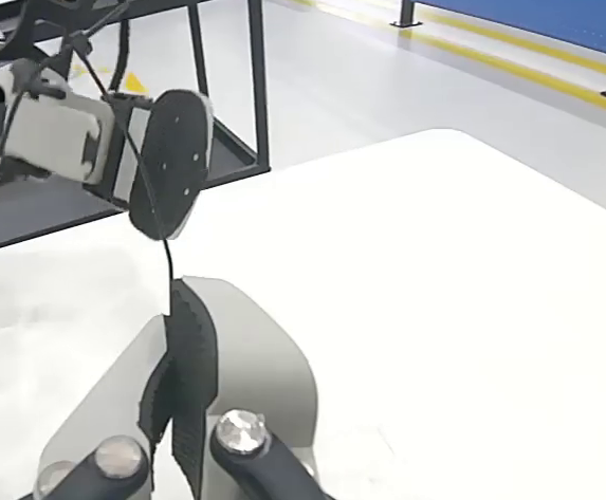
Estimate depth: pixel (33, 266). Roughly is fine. 45 centimeters
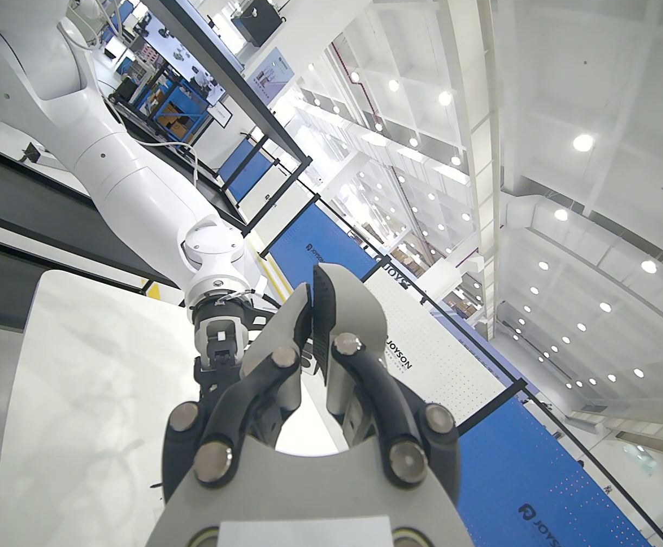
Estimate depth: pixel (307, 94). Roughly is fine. 438 centimeters
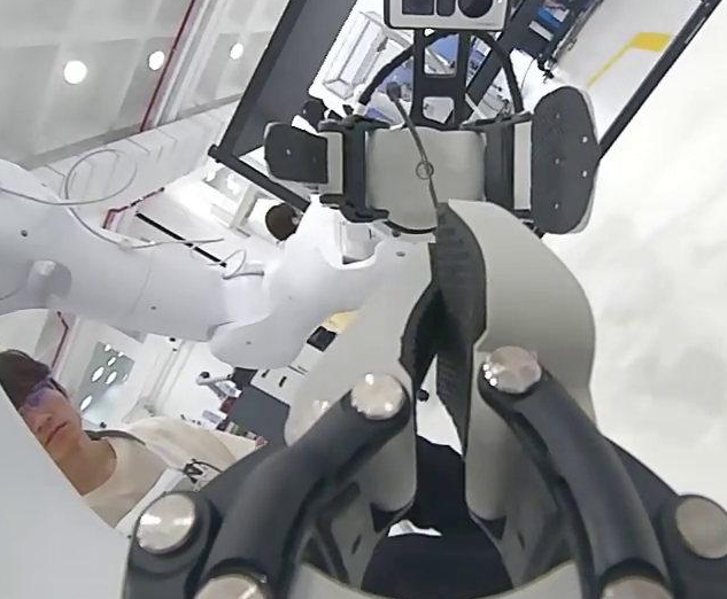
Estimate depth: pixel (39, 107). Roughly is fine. 363 centimeters
